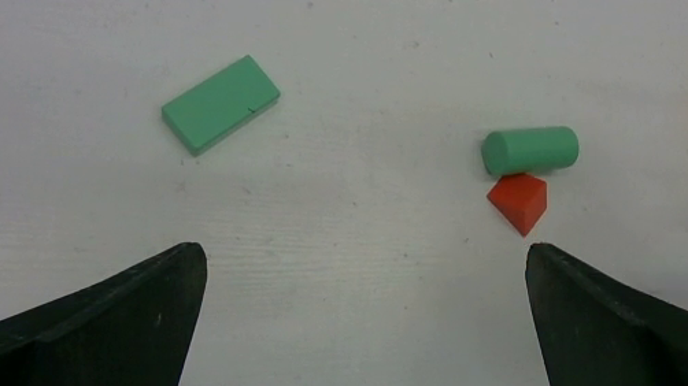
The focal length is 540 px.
If crop_x is updated from the flat mint green block seen at [221, 103]'s center x to the red block seen at [518, 201]'s center x, does the crop move toward the left or right?
A: right
B: left
=> A: right
Suppose the right side of the image were blacked out. Would the cylinder seen at [531, 149] be hidden?
A: no
B: yes
=> B: yes
Reading the image from its right edge, does the red block seen at [518, 201] come later than the flat mint green block seen at [221, 103]?
A: no
B: yes
=> A: no
